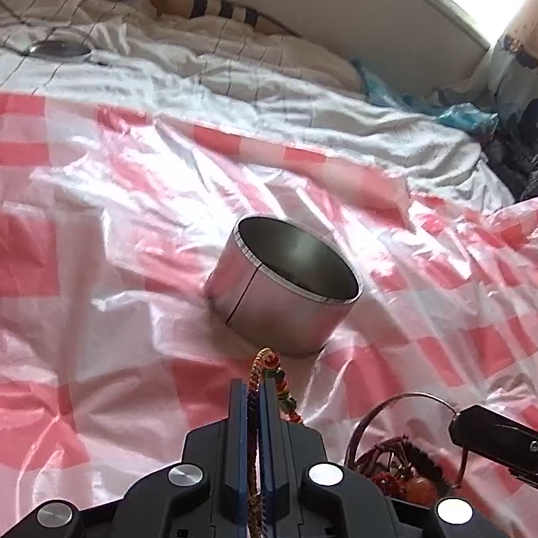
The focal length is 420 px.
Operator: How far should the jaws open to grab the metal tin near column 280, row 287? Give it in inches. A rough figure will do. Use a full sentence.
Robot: Edge to edge, the metal tin near column 280, row 287 spans 3 in.
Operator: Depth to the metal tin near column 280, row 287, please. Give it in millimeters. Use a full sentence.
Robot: Looking through the camera, the metal tin near column 280, row 287 is about 248 mm away.
